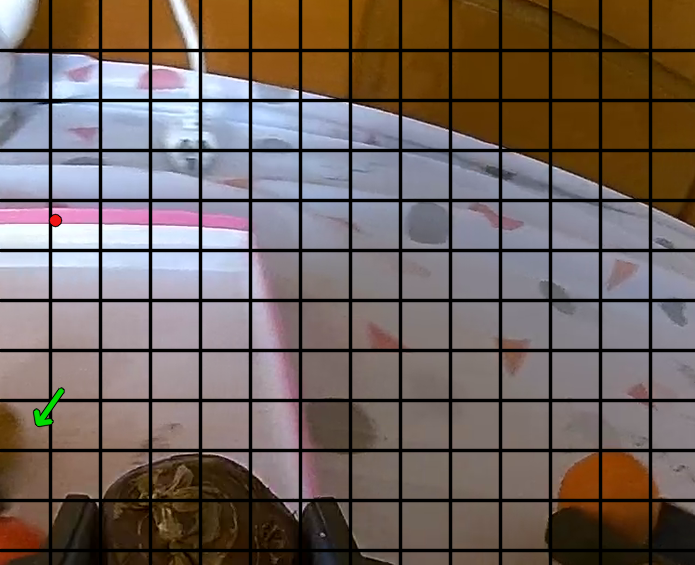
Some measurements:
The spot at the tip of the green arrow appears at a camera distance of 17.7 cm.
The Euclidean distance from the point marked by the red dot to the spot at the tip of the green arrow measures 10.5 cm.
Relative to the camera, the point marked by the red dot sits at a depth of 23.8 cm.
